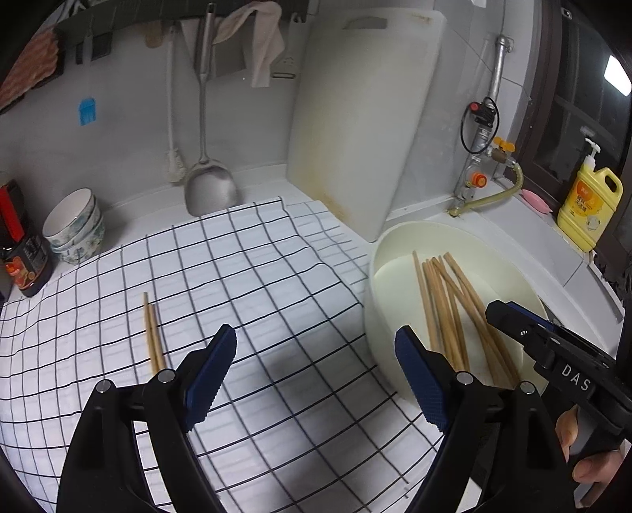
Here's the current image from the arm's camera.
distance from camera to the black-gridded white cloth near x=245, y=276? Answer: 31.3 centimetres
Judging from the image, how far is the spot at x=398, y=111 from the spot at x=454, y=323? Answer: 29.6 centimetres
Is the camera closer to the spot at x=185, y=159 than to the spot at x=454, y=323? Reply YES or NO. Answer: NO
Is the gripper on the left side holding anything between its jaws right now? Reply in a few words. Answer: No, nothing is gripped
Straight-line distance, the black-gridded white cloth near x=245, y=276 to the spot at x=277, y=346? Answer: 10.9 centimetres
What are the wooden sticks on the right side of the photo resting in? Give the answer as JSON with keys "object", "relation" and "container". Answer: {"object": "wooden sticks", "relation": "in", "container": "cream-coloured basin"}
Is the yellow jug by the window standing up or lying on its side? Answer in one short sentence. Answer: The yellow jug is standing upright.
